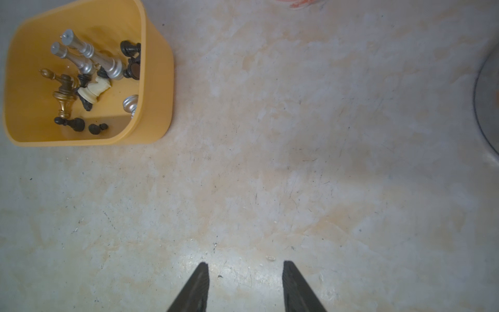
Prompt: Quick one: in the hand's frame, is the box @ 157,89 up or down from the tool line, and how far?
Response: Up 69 mm.

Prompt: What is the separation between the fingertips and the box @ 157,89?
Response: 203 mm.

